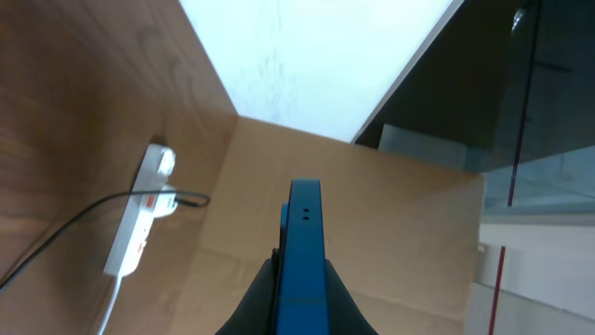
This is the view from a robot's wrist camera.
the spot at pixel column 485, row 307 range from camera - 260.7 cm.
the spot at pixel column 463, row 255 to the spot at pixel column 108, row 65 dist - 90.2 cm.
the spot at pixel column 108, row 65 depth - 34.3 cm.
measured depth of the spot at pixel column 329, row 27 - 42.0 cm.
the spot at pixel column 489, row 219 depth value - 227.8 cm.
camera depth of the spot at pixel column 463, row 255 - 82.7 cm.
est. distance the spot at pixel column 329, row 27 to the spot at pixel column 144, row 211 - 37.7 cm.
